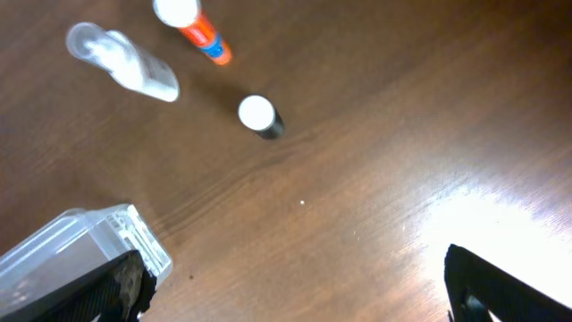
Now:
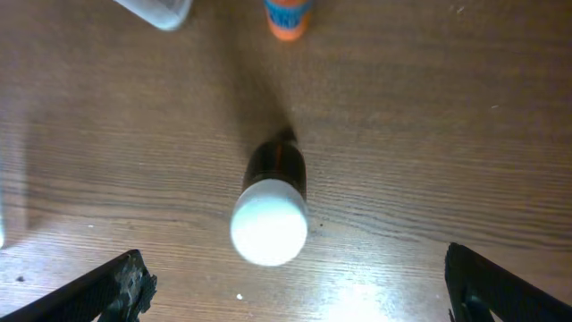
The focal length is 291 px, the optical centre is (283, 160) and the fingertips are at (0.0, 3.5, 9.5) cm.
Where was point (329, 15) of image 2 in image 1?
[236, 37]
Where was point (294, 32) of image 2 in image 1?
[226, 54]
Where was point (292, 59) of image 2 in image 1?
[235, 69]
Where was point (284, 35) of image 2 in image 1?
[223, 60]
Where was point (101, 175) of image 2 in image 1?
[193, 190]
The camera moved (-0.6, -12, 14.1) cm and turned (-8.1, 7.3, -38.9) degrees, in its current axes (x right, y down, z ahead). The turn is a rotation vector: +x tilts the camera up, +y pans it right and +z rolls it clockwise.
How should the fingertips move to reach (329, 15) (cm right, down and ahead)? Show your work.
Match in image 1: (236, 37)
Lens distortion: small
With the camera's turn undone = (236, 37) rotated by (8.1, -7.3, 38.9) degrees = (306, -29)
Shift in y = -29 - 15 = -44 px
Pixels from centre = -29 - 160 = -189 px
Depth = (focal length * move down - pixels from centre * move ahead) / shift = (291 * (-12) - (-189) * 14.1) / (-44) = (-3492 - (-2664.9)) / (-44) = -827.1 / (-44) = 18.8 cm
Right of the camera = (x - centre x) * depth / focal length = (329 - 283) * 18.8 / 291 = 3.0 cm
Down from the camera = (y - centre y) * depth / focal length = (15 - 160) * 18.8 / 291 = -9.4 cm
From the fingertips = (right, down, depth) - fingertips = (3.0, -9.4, 18.8) - (0.0, 3.5, 9.5) = (3.0, -12.9, 9.3) cm
Between the fingers? no
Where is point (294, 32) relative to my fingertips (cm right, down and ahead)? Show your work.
Match in image 1: (226, 54)
Lens distortion: small
With the camera's turn undone = (226, 54) rotated by (8.1, -7.3, 38.9) degrees = (286, -21)
Shift in y = -21 - 32 = -53 px
Pixels from centre = -21 - 160 = -181 px
Depth = (focal length * move down - pixels from centre * move ahead) / shift = (291 * (-12) - (-181) * 14.1) / (-53) = (-3492 - (-2552.1)) / (-53) = -939.9 / (-53) = 17.7 cm
Right of the camera = (x - centre x) * depth / focal length = (294 - 283) * 17.7 / 291 = 0.7 cm
Down from the camera = (y - centre y) * depth / focal length = (32 - 160) * 17.7 / 291 = -7.8 cm
From the fingertips = (right, down, depth) - fingertips = (0.7, -7.8, 17.7) - (0.0, 3.5, 9.5) = (0.7, -11.3, 8.2) cm
Between the fingers? no
